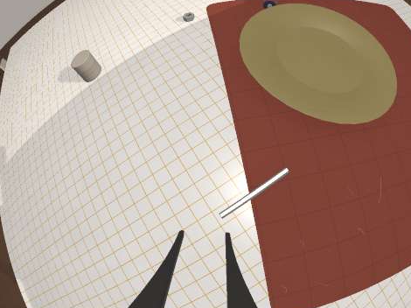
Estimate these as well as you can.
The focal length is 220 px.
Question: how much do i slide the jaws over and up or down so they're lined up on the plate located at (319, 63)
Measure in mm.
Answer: 115 right and 144 up

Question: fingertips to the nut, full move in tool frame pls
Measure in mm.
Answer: 29 left, 214 up and 126 forward

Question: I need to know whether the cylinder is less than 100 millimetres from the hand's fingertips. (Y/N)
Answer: N

